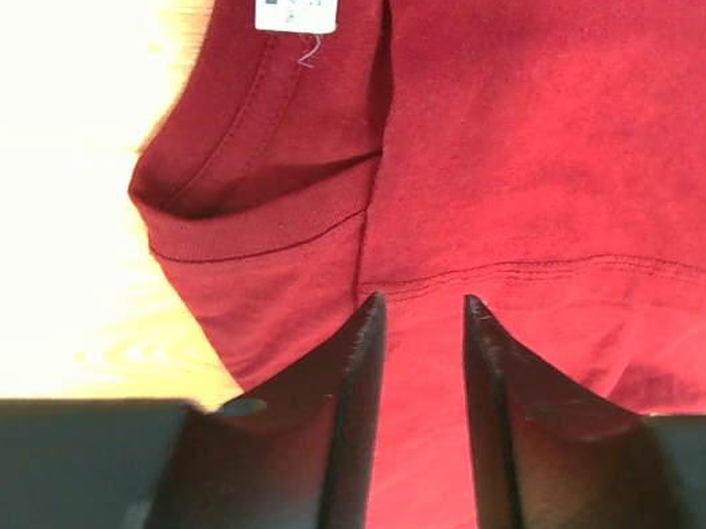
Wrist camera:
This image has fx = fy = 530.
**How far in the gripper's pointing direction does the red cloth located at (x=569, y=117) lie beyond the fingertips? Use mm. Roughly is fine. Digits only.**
64

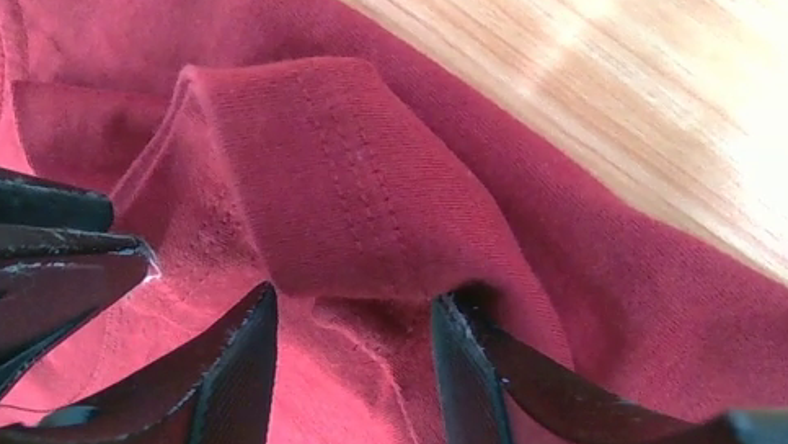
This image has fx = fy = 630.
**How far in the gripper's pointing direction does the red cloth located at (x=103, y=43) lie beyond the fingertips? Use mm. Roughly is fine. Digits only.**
63

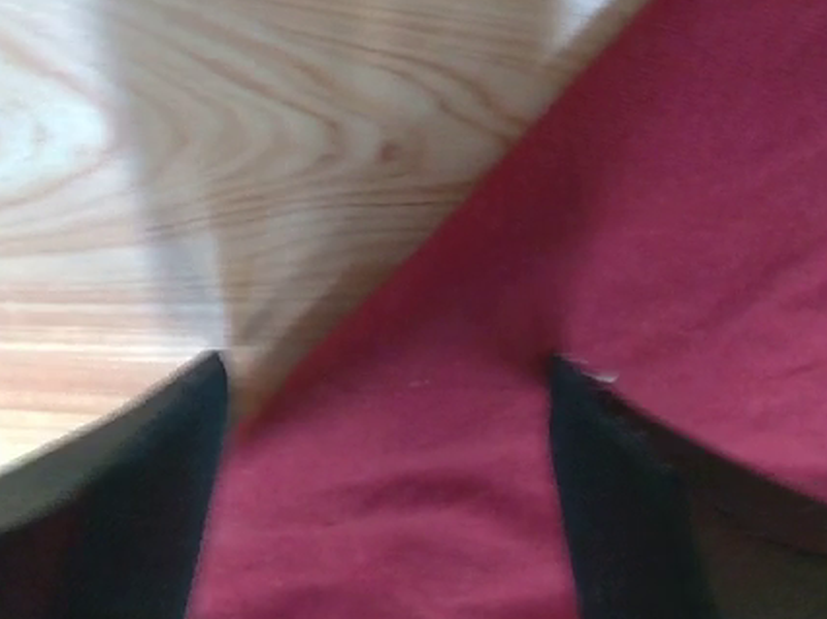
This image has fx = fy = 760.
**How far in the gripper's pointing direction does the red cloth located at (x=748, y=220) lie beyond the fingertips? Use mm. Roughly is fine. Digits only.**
8

